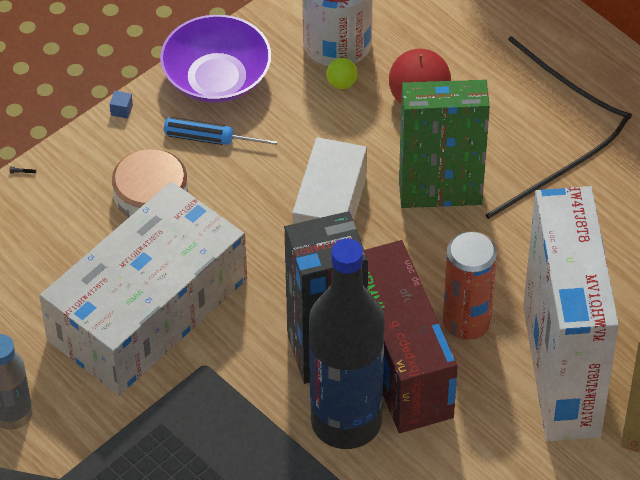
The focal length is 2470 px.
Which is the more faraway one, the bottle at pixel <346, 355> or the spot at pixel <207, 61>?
spot at pixel <207, 61>
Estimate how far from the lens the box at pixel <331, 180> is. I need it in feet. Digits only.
9.0
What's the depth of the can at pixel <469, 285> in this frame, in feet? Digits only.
8.5
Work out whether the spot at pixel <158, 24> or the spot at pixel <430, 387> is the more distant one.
spot at pixel <158, 24>
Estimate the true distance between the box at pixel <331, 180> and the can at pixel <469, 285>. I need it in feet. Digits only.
0.8
